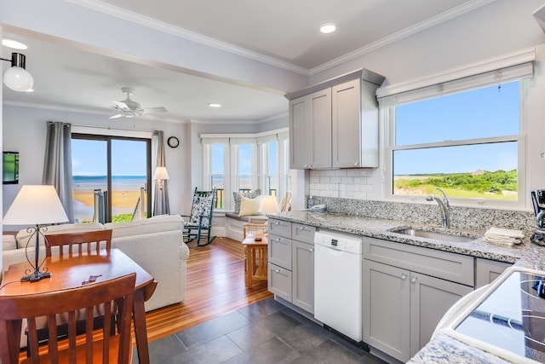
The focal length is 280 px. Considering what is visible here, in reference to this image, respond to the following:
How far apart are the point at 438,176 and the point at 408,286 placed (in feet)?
3.52

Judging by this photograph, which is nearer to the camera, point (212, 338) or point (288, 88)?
point (212, 338)

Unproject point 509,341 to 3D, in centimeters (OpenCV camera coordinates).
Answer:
(58, 39, 68)

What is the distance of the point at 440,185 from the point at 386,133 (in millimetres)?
696

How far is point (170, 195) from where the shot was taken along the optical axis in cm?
633

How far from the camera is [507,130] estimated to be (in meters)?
2.03

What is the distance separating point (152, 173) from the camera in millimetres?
6117

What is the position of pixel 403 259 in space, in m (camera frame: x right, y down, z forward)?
(0.88, 0.52, 1.90)

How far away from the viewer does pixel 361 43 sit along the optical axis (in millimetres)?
2723

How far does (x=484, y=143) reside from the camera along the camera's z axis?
2145mm

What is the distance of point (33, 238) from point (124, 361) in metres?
1.61

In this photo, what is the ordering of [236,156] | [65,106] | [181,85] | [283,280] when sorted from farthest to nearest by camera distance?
[236,156] > [65,106] > [181,85] > [283,280]

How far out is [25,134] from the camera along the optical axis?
16.0 ft

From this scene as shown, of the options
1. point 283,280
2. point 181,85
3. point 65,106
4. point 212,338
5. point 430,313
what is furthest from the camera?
point 65,106

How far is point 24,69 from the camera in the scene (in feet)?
6.11

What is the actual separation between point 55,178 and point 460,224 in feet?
19.6

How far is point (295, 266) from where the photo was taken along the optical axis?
107 inches

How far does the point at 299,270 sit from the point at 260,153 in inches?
151

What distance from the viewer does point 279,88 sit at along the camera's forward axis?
126 inches

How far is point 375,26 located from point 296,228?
1926mm

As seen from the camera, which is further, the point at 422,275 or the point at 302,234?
the point at 302,234

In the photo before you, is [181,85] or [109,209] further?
[109,209]

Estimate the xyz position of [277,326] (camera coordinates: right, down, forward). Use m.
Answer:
(0.04, 1.30, 2.51)
